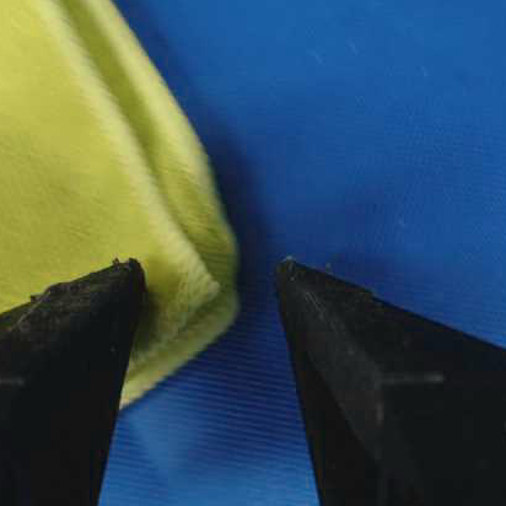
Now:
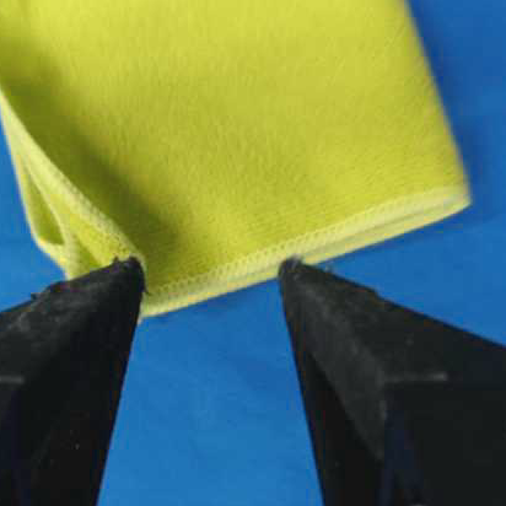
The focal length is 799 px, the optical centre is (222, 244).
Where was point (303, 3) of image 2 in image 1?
out of view
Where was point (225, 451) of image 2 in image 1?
out of view
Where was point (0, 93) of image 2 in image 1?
out of view
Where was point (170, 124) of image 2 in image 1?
out of view
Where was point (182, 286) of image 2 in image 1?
out of view
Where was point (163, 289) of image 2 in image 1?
out of view
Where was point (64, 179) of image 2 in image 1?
out of view
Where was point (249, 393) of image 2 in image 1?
out of view
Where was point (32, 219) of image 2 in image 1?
out of view
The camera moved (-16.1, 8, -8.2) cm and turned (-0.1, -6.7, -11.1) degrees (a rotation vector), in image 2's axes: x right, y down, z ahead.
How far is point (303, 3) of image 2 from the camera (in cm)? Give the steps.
Same point in image 1: out of view, so can't triangulate
Depth by eye: about 25.8 cm
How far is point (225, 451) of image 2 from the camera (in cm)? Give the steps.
Same point in image 1: out of view, so can't triangulate
Depth by eye: about 26.2 cm
